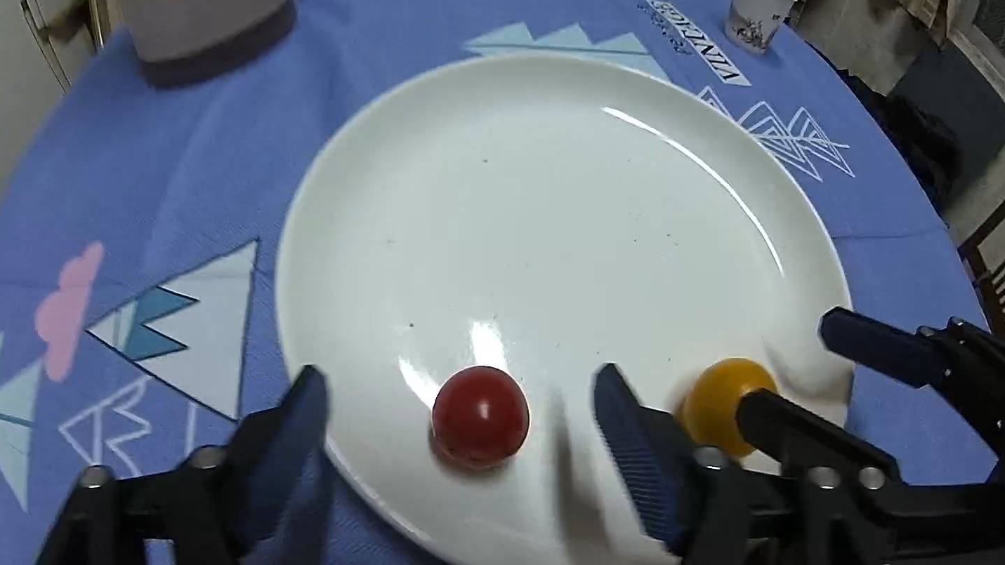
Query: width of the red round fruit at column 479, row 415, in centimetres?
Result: Around 3.0 cm.
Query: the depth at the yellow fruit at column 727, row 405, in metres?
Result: Around 0.119 m.
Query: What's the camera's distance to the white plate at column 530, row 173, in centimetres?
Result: Around 21.5 cm.
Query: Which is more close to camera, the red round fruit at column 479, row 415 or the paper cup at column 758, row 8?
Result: The red round fruit.
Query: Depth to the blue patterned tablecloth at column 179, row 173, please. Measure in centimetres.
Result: Around 22.5 cm.
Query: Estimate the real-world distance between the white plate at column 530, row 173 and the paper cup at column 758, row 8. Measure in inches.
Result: Around 13.8 in.
